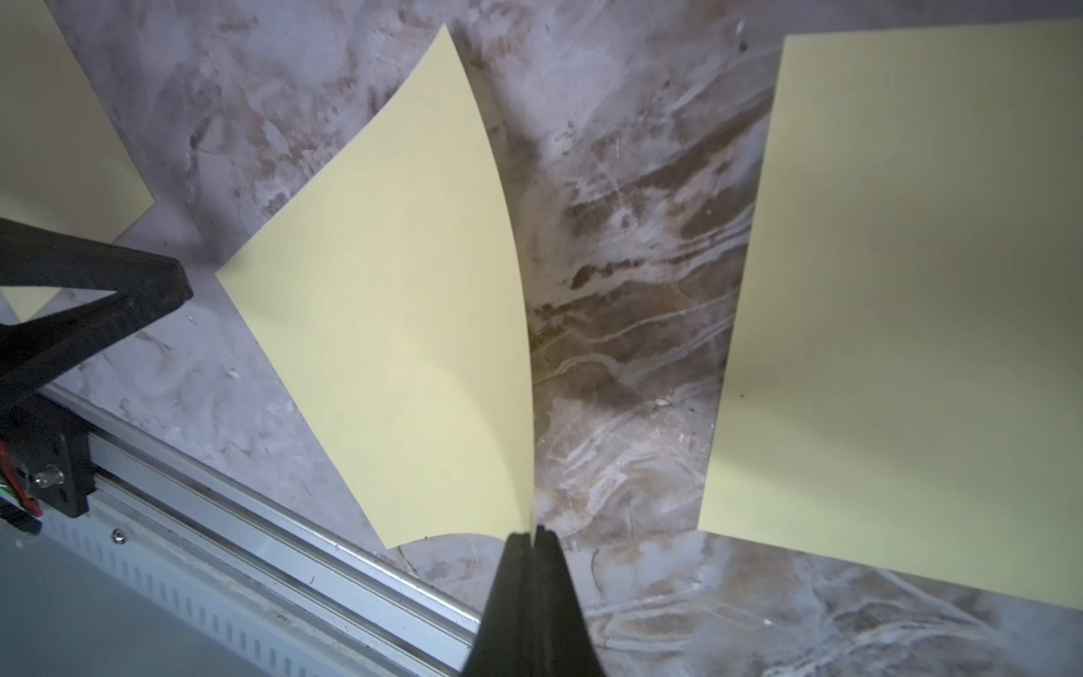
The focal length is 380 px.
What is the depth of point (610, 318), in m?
0.13
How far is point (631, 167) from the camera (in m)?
0.12
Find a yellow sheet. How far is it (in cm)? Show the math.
Position in the image: (897, 452)
Edge pixels: (891, 31), (891, 568)
Span in pixels = 568 - 31 = 537 px
Actual span ≈ 14.9 cm
Distance from the camera = focal length × actual span / span in pixels = 380 × 14.9 / 537 = 10.5 cm
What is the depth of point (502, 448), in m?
0.15
